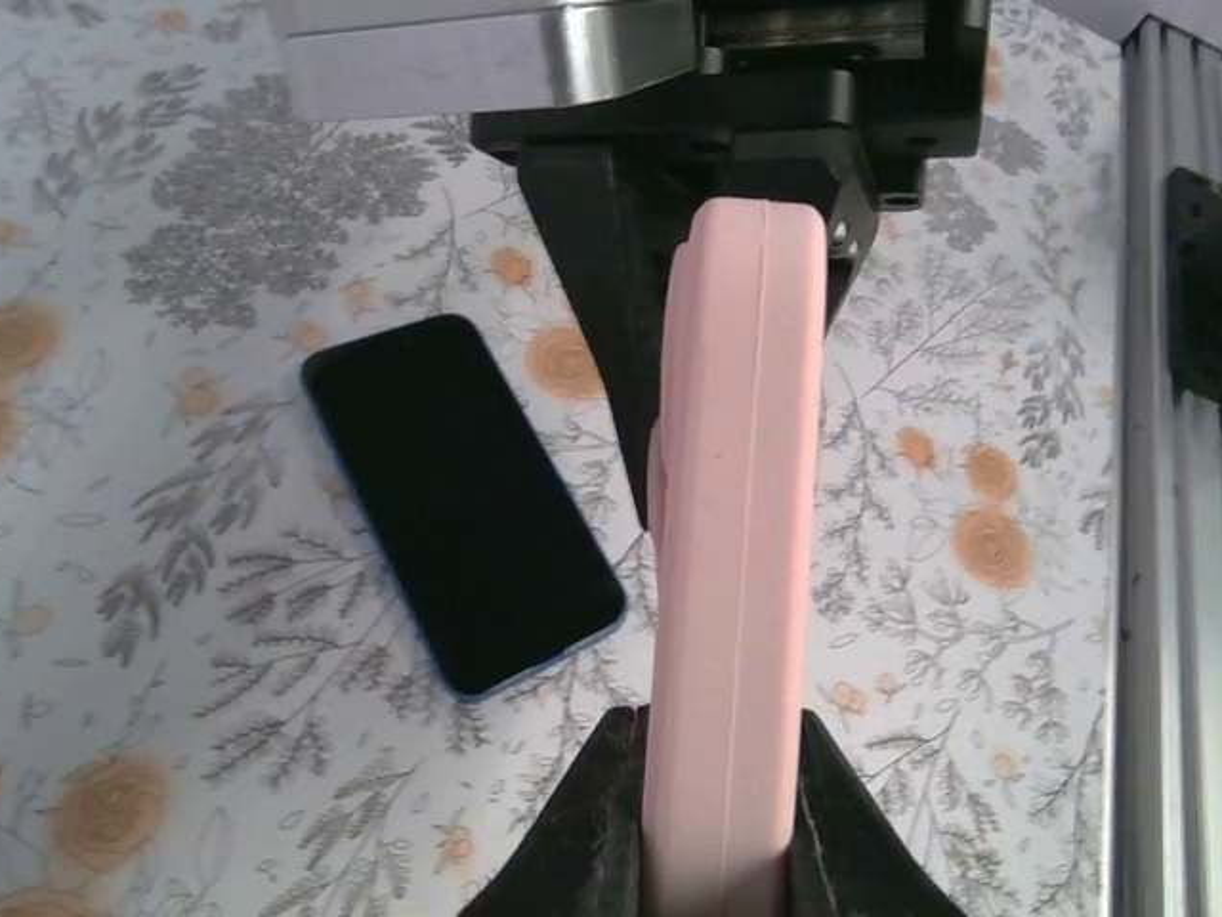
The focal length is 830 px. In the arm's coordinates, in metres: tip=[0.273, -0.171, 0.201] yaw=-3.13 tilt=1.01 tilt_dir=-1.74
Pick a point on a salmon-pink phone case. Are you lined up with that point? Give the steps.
Salmon-pink phone case: at (741, 344)
Where the gripper would land if it went straight down: (708, 755)
Gap right in the picture ≈ -0.009 m, ignoring height (the point only appears right of the landing spot because of the viewpoint)
Gap up in the picture ≈ 0.024 m
Picture right, in the arm's axes = (cos(yaw), sin(yaw)) = (cos(-3.13), sin(-3.13)) = (-1.000, -0.012)
Picture up, in the arm's axes = (-sin(yaw), cos(yaw)) = (0.012, -1.000)
Move = gap right × picture right + gap up × picture up = -0.009 × (-1.000, -0.012) + 0.024 × (0.012, -1.000) = (0.009, -0.024) m
Goal = tip + move = (0.273, -0.171) + (0.009, -0.024) = (0.282, -0.195) m
Distance to move = √(0.009² + (-0.024)²) = 0.026 m
Lined up (within 0.02 m)? 0.026 ≥ 0.02, so no
